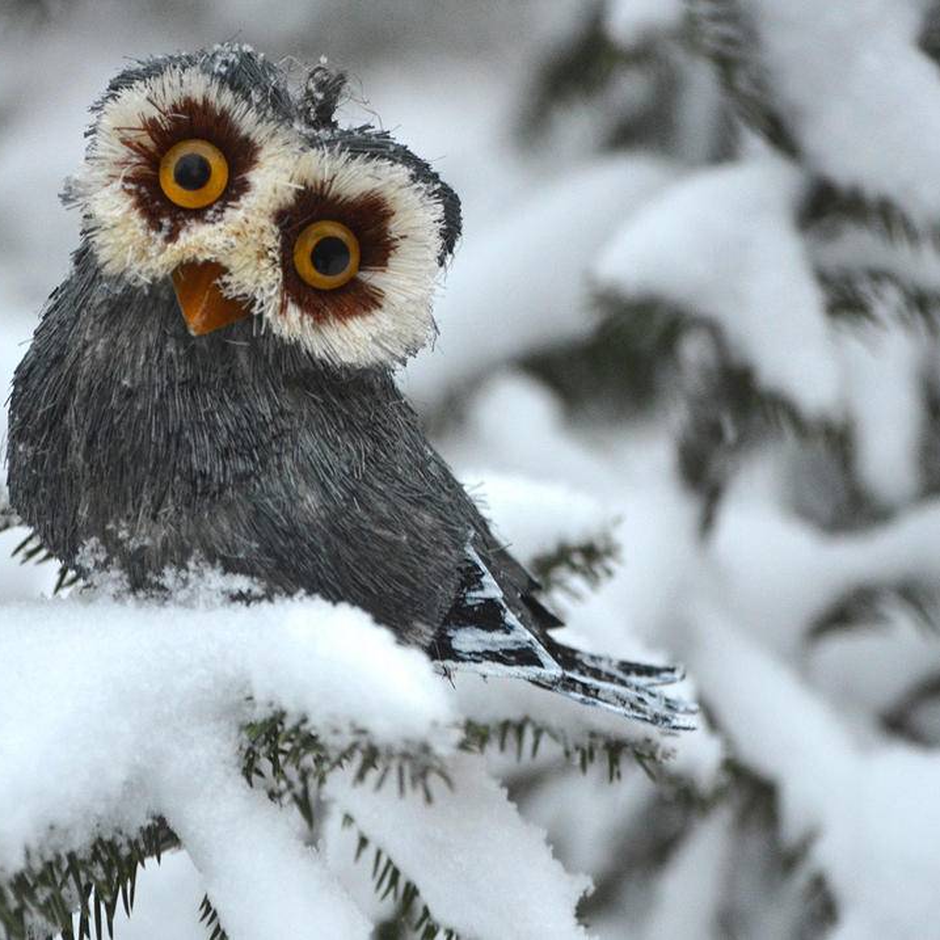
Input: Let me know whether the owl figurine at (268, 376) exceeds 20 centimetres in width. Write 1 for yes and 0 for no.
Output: 0
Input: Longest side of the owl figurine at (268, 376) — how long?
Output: It's about 160 millimetres long.
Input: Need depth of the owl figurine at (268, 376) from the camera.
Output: Its depth is about 245 millimetres.
